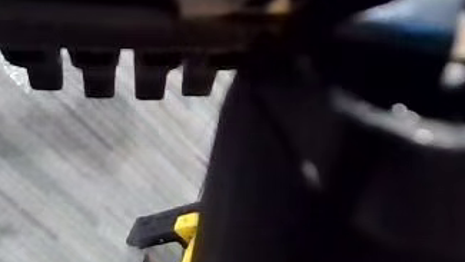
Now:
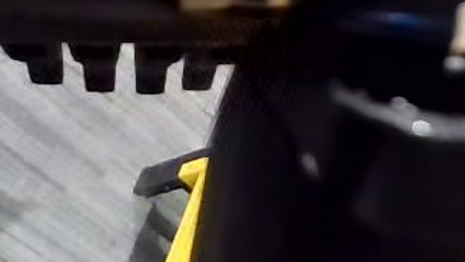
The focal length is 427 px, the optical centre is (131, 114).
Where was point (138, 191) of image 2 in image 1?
[131, 241]
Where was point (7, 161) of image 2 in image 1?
[2, 206]
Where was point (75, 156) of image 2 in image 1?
[70, 204]
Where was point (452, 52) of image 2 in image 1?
on the gripper
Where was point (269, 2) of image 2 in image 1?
on the gripper
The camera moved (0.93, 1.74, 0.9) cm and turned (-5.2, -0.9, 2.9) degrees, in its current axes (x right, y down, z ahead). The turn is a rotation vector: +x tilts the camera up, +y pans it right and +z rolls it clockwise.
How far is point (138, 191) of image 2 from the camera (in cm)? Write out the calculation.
Same point in image 1: (131, 241)
Lens distortion: small
With the camera's turn undone = (131, 241) rotated by (5.2, 0.9, -2.9) degrees = (143, 200)
Disparity in y = 200 - 191 = 9 px, too small to triangulate
Estimated depth: about 77.4 cm
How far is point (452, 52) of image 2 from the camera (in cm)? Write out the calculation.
Same point in image 1: it moves with the camera, so can't triangulate
Estimated depth: about 4.6 cm
